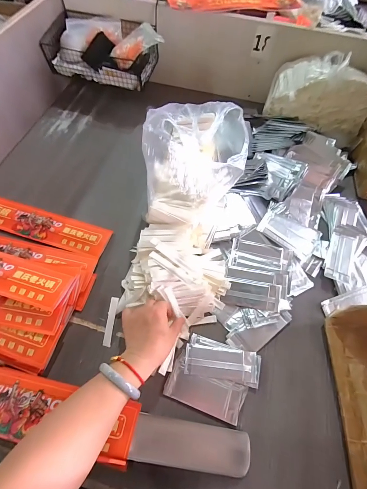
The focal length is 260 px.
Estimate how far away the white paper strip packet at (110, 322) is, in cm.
47.1
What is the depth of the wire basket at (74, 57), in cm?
70.1
